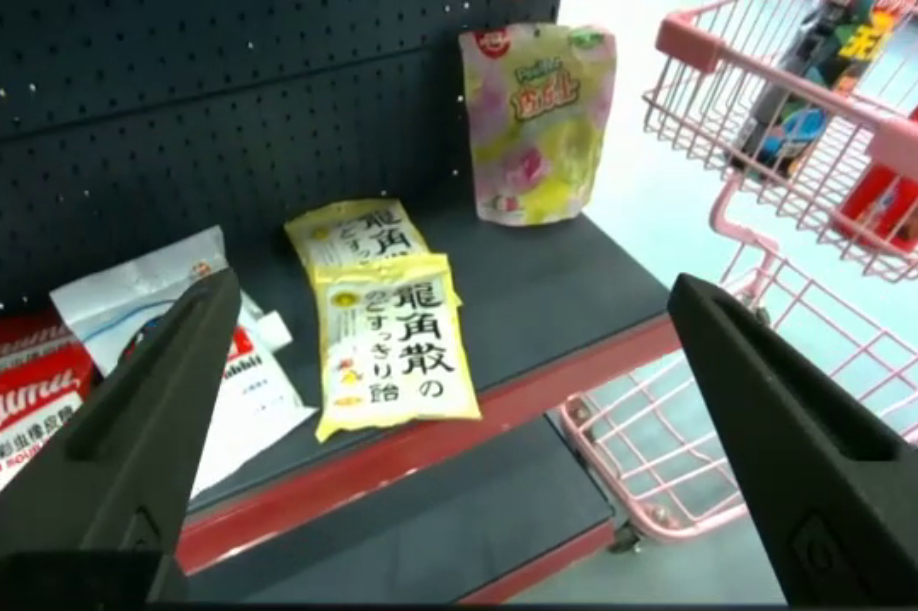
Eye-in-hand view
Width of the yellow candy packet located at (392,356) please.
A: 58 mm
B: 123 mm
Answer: B
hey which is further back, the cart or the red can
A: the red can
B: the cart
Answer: B
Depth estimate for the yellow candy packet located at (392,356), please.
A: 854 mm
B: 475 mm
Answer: B
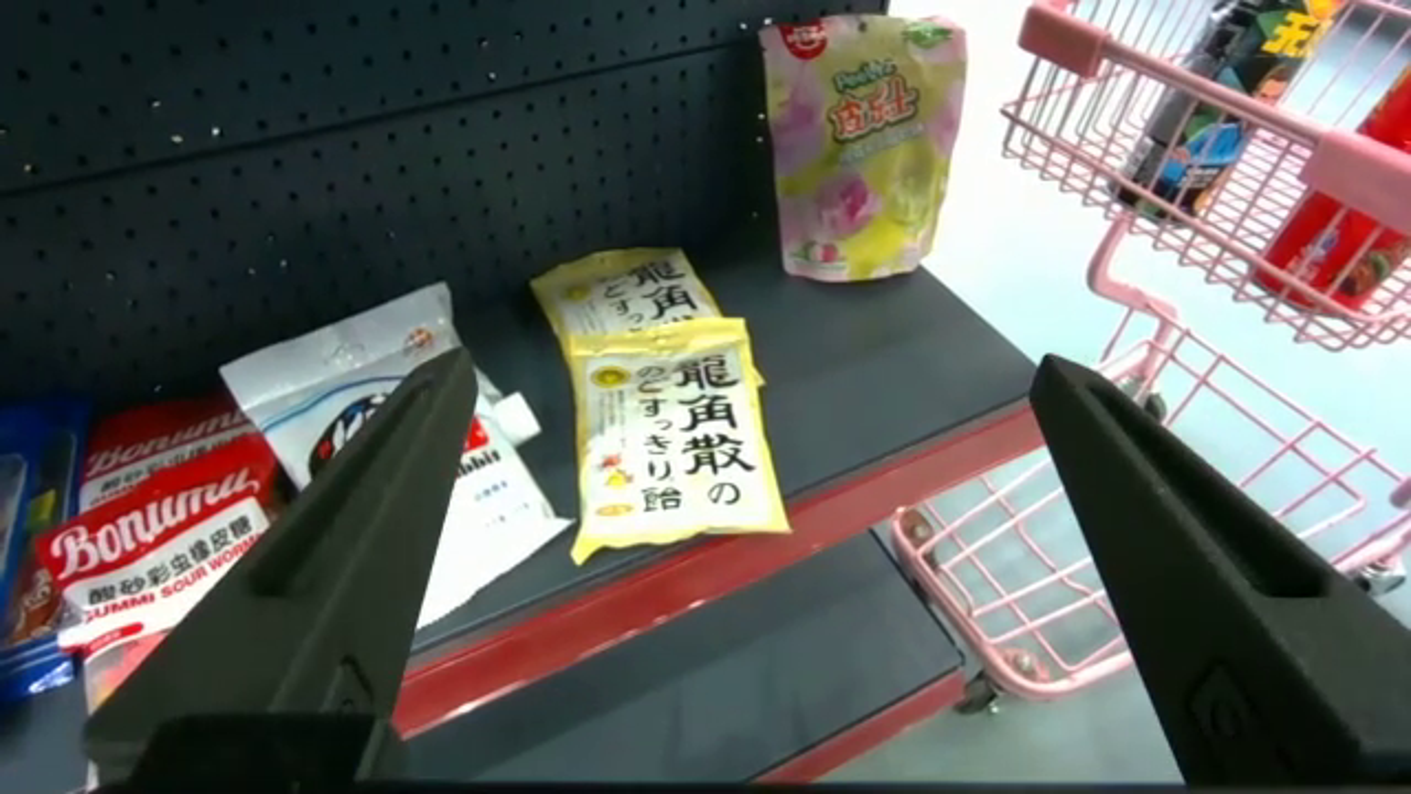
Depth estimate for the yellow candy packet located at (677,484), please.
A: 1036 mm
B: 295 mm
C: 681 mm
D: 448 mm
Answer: D
